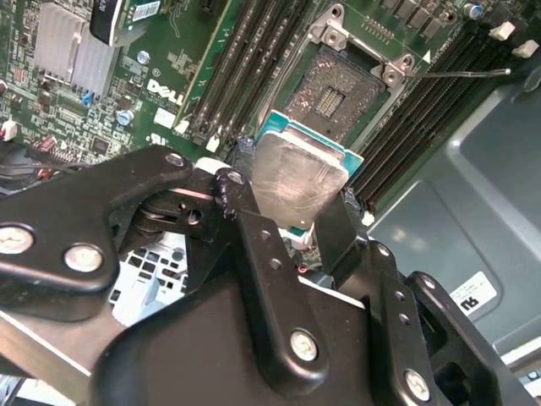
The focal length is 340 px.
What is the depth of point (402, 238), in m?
0.247
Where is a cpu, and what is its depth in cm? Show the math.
Pixel: (297, 179)
Edge pixels: (253, 153), (331, 198)
Apparent span = √((331 - 253)² + (198 - 153)²) = 90 px
True span ≈ 4.0 cm
Depth = focal length × true span / apparent span = 340 × 4.0 / 90 = 15.1 cm
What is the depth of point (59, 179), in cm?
7.4
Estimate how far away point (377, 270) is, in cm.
10.4
